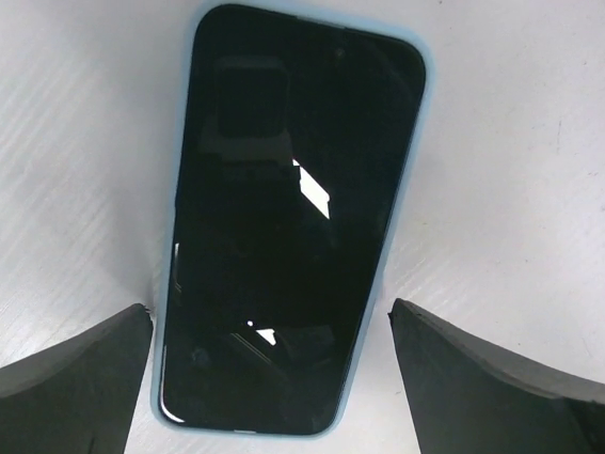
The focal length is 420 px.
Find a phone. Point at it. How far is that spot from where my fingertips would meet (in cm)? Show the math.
Where the fingertips would meet: pixel (270, 310), depth ≈ 14.9 cm
Phone: pixel (289, 223), depth ≈ 14.4 cm
Ahead = object depth - fingertip depth = 14.4 - 14.9 = -0.5 cm
Right of the fingertips ≈ 0.7 cm
Down from the fingertips ≈ -3.0 cm
Straight-line distance = √(ahead² + right² + down²) = √((-0.5)² + 0.7² + (-3.0)²) = 3.1 cm
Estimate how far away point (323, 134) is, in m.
0.135
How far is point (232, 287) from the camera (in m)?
0.150
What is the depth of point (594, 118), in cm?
14.4
